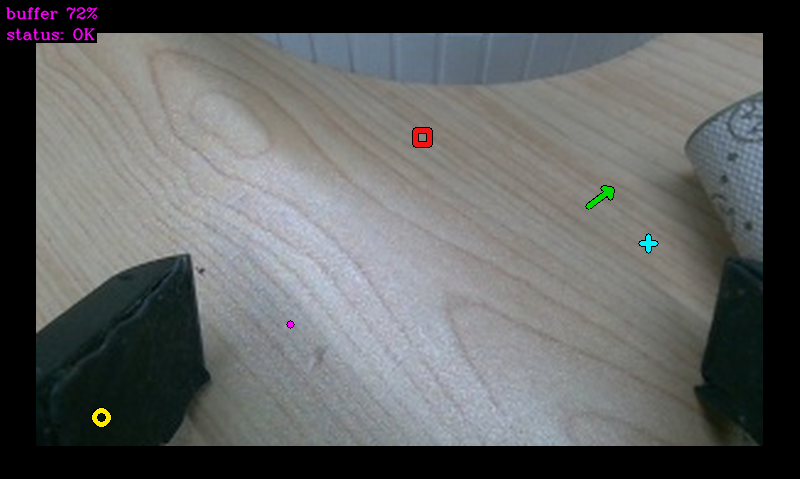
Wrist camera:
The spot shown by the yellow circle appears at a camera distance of 6cm.
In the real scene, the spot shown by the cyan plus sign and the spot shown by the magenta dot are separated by 7cm, point to point.
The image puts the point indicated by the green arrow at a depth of 11cm.
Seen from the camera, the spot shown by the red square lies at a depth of 12cm.
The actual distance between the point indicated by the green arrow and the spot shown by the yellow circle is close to 10cm.
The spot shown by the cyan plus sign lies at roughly 11cm from the camera.
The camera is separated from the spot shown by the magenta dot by 10cm.
